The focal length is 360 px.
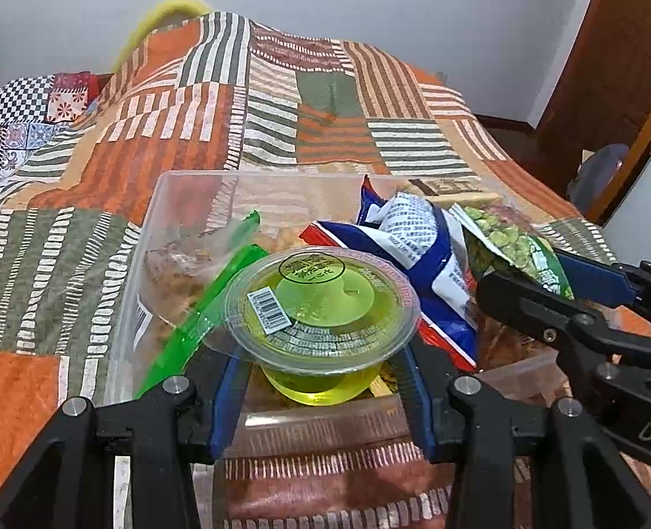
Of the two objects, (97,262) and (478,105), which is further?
(478,105)

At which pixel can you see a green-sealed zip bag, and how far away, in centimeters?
(202,305), 12.9 centimeters

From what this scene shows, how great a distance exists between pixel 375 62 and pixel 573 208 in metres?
0.452

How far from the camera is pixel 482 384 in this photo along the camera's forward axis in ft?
0.259

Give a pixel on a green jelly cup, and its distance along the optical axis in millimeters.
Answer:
(320, 310), 102 millimeters

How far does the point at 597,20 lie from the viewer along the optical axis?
3.973 ft

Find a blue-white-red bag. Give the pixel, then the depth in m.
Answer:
[416, 235], 0.148 m

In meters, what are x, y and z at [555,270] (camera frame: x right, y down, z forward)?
(0.100, 0.005, 0.132)

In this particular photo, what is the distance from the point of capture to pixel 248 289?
0.109m

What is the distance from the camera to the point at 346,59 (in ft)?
1.930

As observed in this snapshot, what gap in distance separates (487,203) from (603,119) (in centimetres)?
203.0

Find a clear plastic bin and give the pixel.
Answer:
[184, 200]

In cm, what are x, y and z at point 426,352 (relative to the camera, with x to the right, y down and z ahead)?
(2.8, 2.5, 9.3)

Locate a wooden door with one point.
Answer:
(642, 26)

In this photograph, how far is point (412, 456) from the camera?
0.176 metres

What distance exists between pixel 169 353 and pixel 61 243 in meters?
0.170

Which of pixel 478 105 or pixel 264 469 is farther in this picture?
pixel 478 105

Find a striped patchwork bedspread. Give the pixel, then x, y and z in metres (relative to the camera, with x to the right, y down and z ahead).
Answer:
[51,270], at (-0.196, 0.010, 0.201)

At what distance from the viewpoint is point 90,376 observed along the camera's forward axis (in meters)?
0.171

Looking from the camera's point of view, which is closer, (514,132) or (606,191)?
(606,191)

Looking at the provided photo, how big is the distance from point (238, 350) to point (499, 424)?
0.067 m

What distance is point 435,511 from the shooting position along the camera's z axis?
155 millimetres

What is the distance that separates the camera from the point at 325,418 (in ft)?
0.396
